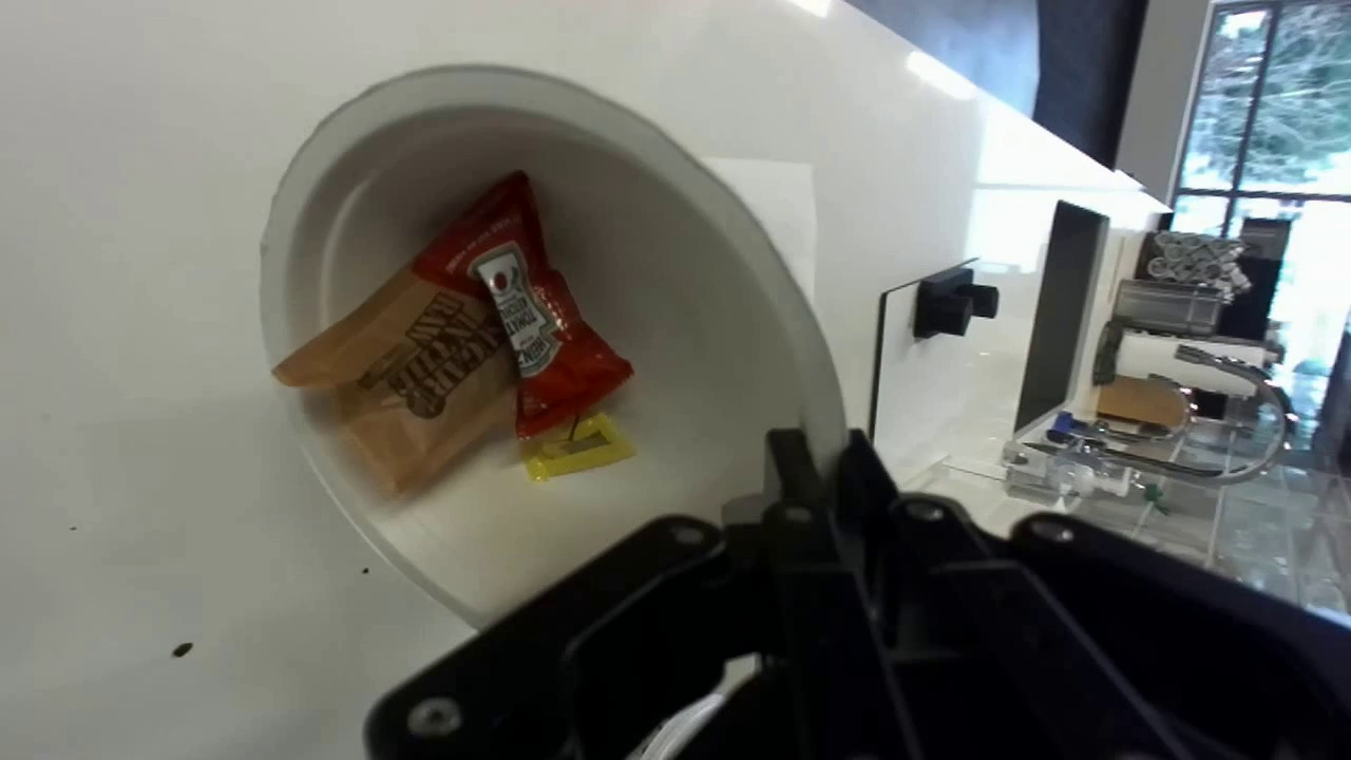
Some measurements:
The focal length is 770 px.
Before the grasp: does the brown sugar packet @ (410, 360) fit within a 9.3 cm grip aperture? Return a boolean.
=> true
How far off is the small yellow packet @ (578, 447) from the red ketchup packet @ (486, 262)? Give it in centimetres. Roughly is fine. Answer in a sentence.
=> Taking depth into account, the red ketchup packet @ (486, 262) and the small yellow packet @ (578, 447) are 6 cm apart.
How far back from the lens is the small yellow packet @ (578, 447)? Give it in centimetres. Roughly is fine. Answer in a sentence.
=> The range from the camera to the small yellow packet @ (578, 447) is 23 cm.
